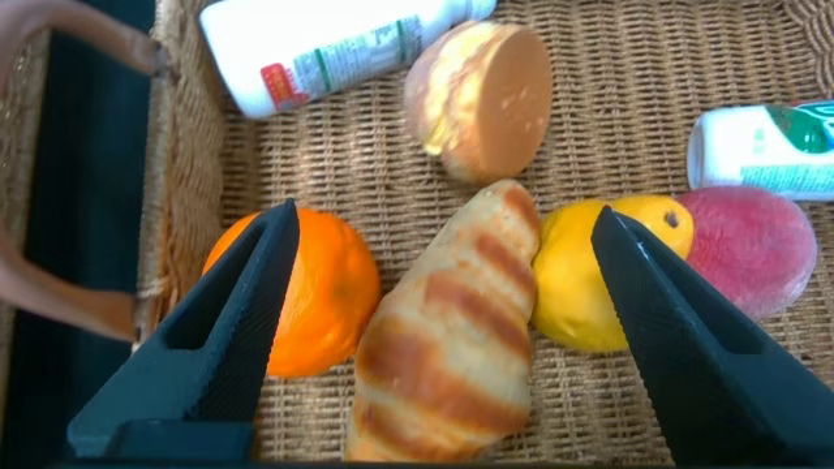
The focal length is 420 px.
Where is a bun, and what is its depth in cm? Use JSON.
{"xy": [482, 98], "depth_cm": 18.6}
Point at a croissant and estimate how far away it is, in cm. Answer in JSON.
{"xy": [450, 339], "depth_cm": 15.7}
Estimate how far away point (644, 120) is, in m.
0.258
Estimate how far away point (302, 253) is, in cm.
15.6
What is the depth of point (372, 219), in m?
0.232
